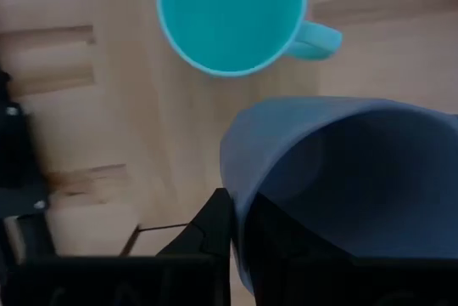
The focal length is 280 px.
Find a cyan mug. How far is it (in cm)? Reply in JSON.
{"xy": [229, 35], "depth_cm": 23.3}
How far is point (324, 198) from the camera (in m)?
0.161
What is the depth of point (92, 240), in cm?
34.9
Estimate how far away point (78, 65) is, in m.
0.297
